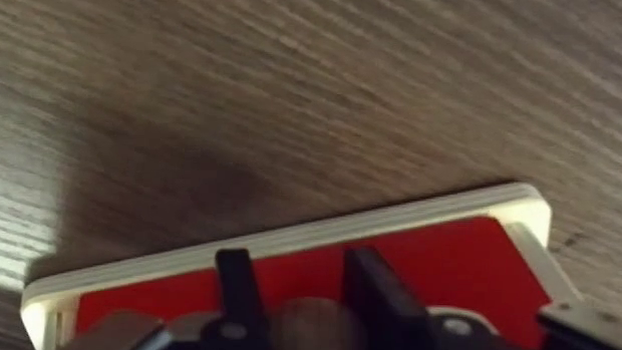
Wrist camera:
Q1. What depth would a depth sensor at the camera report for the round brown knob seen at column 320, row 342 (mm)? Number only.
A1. 161

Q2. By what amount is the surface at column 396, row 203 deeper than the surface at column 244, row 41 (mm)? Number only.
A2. 39

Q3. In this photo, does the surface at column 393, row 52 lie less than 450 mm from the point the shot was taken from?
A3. yes

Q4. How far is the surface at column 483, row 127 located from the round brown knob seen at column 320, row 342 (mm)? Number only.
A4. 83

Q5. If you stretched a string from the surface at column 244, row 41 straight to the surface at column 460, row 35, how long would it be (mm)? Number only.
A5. 54

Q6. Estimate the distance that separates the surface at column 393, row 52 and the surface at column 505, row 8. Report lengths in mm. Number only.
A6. 28

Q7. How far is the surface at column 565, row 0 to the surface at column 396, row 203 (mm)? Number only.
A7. 67

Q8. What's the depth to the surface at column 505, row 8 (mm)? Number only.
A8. 193

